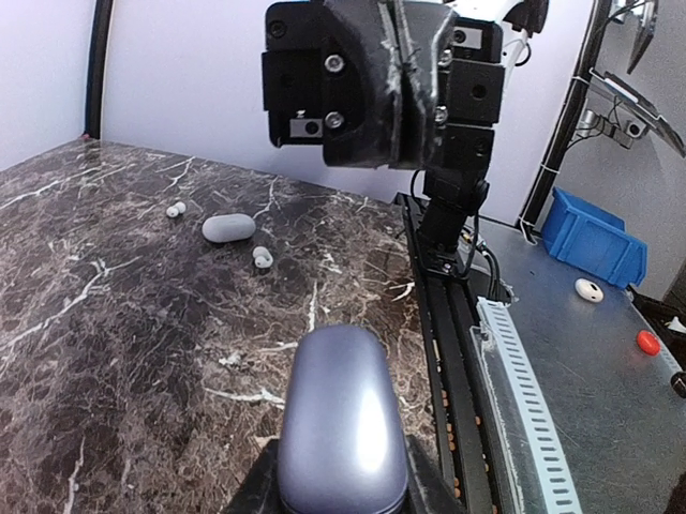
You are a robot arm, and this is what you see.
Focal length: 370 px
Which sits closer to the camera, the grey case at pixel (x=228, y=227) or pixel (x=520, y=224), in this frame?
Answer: The grey case at pixel (x=228, y=227)
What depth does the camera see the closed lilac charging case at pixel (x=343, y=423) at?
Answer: 0.077m
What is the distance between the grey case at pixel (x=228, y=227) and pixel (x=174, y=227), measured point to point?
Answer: 0.075m
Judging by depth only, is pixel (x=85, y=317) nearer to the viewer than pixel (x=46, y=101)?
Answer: Yes
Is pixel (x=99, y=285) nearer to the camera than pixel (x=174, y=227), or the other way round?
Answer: Pixel (x=99, y=285)
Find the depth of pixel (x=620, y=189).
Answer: 0.805m
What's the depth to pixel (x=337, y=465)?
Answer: 0.067m
